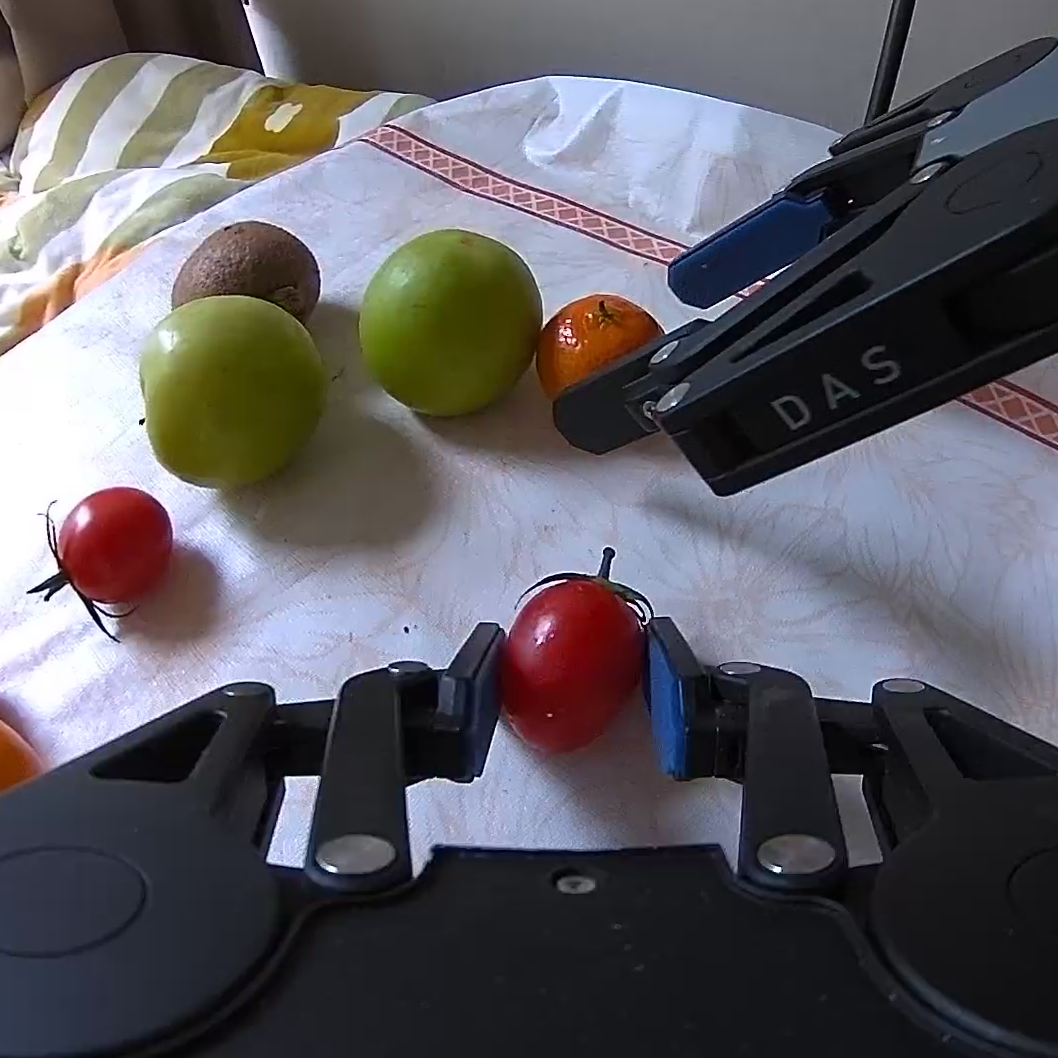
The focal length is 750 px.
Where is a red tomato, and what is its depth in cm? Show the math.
Position in the image: (573, 664)
Endpoints: (529, 589), (615, 719)
Apparent span = sqrt((615 - 529)**2 + (719 - 589)**2) = 156 px
Physical span ~ 3.0 cm
Distance = focal length * physical span / apparent span = 750 * 3.0 / 156 = 14.4 cm
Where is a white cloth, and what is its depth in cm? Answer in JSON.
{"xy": [838, 578], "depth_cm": 17.7}
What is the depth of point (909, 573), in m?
0.177
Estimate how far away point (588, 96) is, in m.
0.305
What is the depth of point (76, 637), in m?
0.170
